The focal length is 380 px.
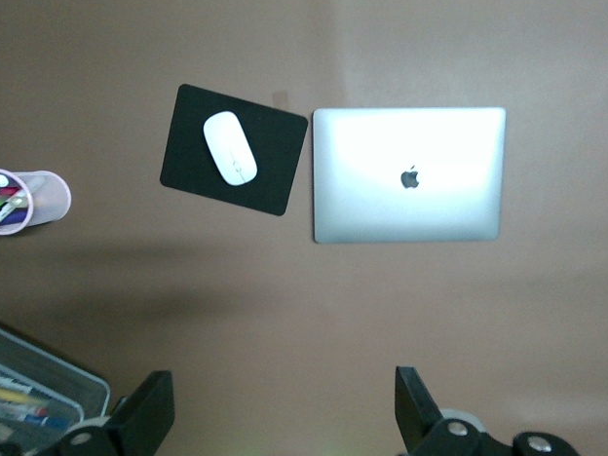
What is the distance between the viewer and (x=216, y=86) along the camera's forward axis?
587 mm

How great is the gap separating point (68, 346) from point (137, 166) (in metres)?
0.34

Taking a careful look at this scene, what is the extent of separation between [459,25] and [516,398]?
63.9 centimetres

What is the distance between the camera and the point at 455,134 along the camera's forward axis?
23.28 inches

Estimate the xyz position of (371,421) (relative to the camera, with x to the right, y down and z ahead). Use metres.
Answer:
(0.122, 0.349, 0.669)

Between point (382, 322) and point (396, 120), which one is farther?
point (382, 322)

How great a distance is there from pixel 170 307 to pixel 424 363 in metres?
0.45

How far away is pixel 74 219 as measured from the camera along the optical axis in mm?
616

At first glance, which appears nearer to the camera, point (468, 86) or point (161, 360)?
point (468, 86)

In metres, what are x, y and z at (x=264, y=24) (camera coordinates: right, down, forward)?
(-0.060, -0.307, 0.574)

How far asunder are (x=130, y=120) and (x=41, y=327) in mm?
384

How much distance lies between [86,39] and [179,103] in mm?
166

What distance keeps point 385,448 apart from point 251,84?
2.207ft

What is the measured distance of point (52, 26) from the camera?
0.57m

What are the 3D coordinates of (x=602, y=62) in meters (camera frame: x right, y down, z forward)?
(0.467, -0.258, 0.583)

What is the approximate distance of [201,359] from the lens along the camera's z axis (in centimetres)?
65.0

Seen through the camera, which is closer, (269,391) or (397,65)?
(397,65)

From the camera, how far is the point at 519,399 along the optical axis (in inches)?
26.11

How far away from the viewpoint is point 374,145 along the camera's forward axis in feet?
1.94

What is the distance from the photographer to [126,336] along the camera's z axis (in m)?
0.64

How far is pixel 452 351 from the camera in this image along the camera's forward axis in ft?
2.13
